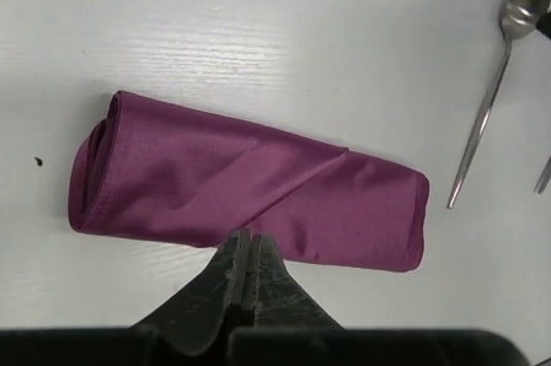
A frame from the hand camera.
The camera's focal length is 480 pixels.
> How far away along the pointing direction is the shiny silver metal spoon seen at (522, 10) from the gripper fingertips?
Around 29.7 cm to go.
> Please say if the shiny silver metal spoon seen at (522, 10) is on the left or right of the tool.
Hmm, right.
